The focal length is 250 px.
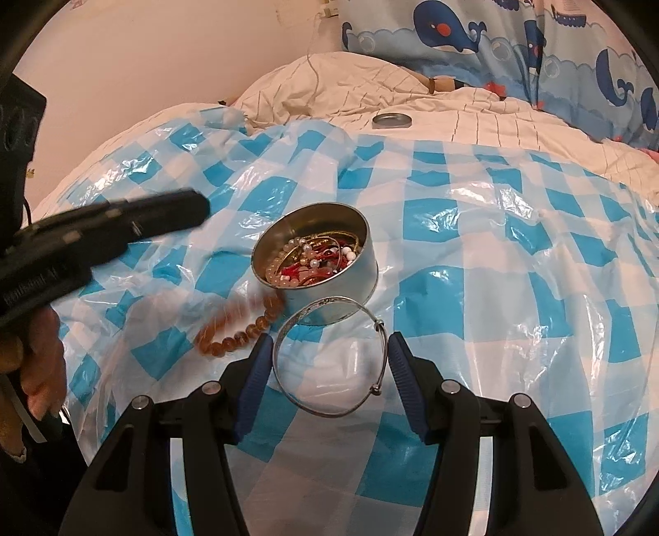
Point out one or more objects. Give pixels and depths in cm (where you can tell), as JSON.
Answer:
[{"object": "plastic sheet", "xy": [514, 247], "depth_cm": 18.2}, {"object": "white striped duvet", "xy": [494, 120], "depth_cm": 45.7}, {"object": "silver bangle", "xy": [329, 358]}, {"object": "bracelet", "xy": [239, 330]}, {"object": "round metal tin", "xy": [354, 284], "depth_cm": 17.9}]

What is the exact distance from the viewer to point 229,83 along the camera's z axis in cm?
68.6

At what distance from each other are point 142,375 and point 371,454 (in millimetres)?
180

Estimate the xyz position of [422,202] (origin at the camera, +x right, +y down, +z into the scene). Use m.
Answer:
(0.094, -0.076, 0.242)

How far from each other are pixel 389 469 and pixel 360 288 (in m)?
0.126

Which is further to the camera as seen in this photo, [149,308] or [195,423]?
[149,308]

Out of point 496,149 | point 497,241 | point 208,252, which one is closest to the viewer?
point 497,241

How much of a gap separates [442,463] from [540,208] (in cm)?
32.6

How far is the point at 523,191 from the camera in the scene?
24.3 cm

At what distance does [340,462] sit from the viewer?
4.54 inches

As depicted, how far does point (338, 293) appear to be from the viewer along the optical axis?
176 millimetres

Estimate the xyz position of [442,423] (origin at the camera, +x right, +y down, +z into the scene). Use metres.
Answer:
(0.034, 0.044, 0.062)

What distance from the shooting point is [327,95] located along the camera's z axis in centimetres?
66.3

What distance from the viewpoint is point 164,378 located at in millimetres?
154

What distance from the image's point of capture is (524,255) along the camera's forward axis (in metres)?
0.171

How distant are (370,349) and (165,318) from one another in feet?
0.667

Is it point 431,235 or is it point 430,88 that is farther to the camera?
point 430,88

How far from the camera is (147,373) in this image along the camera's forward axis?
154 millimetres
